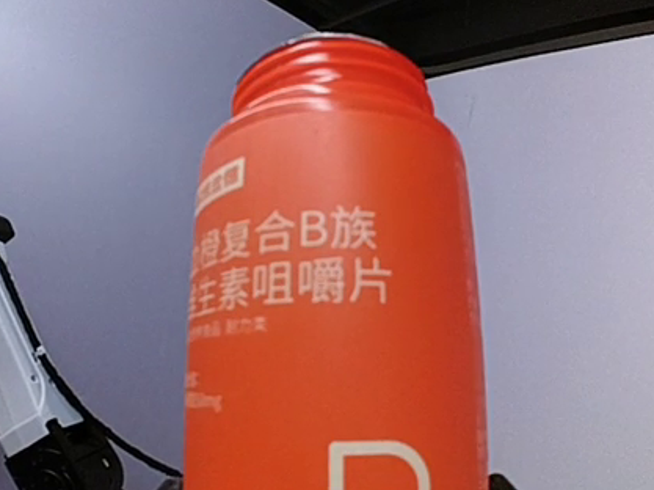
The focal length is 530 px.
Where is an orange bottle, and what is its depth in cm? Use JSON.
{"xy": [337, 473], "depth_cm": 6.3}
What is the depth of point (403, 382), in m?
0.069
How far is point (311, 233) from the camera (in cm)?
7.4
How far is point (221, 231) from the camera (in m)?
0.081
